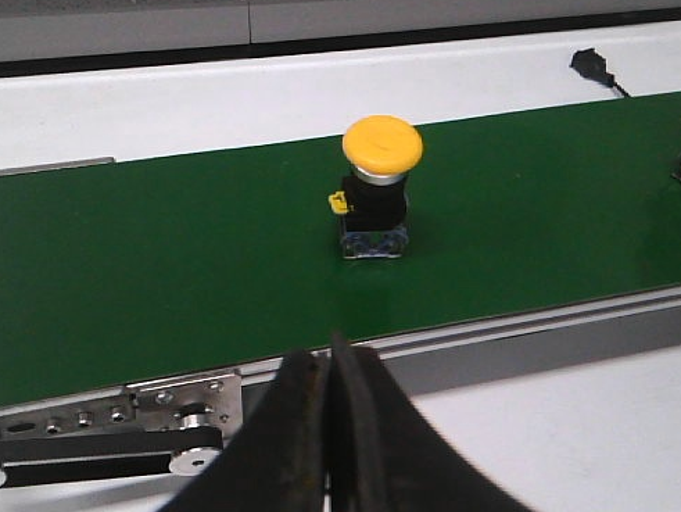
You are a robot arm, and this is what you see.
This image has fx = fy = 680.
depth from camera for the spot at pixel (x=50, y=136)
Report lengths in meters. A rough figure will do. 0.51
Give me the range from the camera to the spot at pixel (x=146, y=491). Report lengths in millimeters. 353
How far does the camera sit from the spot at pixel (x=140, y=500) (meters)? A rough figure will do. 0.35
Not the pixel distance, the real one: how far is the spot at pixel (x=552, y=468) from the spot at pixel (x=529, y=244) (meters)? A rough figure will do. 0.12
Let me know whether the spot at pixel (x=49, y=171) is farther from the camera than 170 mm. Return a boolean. True
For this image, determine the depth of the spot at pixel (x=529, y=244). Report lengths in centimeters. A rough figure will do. 38
